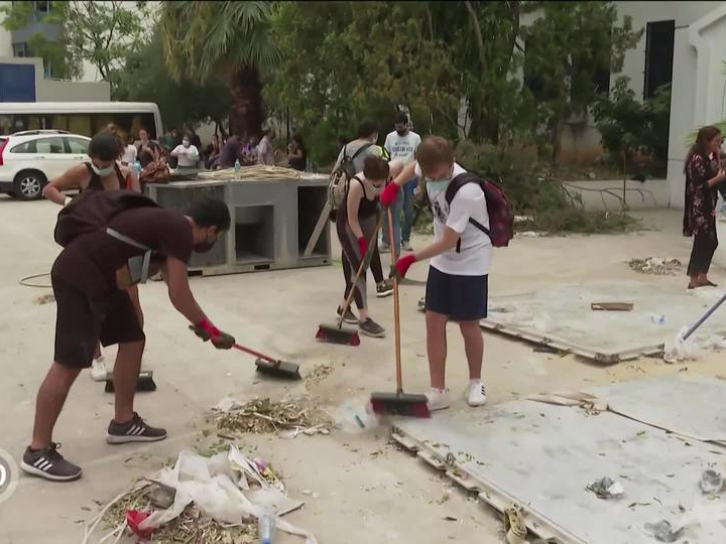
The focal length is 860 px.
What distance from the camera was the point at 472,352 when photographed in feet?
15.5

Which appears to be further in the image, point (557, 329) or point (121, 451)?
point (557, 329)

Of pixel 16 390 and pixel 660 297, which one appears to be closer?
pixel 16 390

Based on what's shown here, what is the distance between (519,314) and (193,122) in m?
19.1

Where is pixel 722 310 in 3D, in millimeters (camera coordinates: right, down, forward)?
(2850, 308, 6869)

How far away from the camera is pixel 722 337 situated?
6.06m

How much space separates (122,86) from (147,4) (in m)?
23.2

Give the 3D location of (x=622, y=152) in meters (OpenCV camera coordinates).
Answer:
(4.43, -2.04, 14.77)

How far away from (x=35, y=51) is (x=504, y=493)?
29992mm

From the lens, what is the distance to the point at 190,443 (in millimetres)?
4278

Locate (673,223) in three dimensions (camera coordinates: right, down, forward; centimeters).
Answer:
(451, -71, 1259)

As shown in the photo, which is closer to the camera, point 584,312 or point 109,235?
point 109,235

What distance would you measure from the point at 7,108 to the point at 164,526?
17.9m

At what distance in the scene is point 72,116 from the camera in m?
19.3

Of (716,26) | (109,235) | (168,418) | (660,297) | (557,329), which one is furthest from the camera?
(716,26)

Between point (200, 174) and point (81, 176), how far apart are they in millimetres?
3885

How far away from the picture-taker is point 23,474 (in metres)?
3.89

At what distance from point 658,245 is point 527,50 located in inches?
183

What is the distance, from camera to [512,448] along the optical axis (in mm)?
4099

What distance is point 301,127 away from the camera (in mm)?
12997

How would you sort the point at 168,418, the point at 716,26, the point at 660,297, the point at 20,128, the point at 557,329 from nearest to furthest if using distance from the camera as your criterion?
the point at 168,418, the point at 557,329, the point at 660,297, the point at 716,26, the point at 20,128

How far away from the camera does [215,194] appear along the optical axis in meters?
8.45

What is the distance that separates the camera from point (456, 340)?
622 cm
